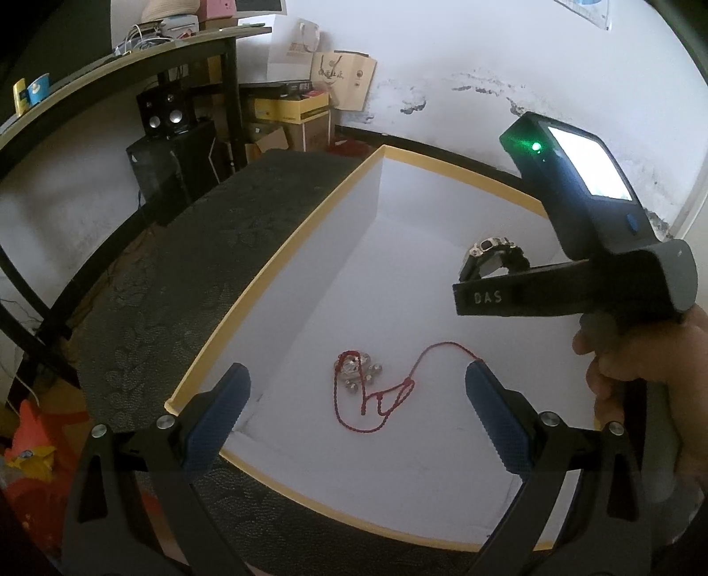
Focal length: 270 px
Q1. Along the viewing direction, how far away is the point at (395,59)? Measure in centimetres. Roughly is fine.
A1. 106 cm

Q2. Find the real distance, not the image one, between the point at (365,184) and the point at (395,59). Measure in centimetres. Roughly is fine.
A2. 138 cm

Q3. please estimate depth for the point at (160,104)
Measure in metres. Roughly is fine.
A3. 0.57 m

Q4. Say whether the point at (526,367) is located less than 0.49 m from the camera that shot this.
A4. yes

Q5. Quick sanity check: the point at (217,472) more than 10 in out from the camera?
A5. no

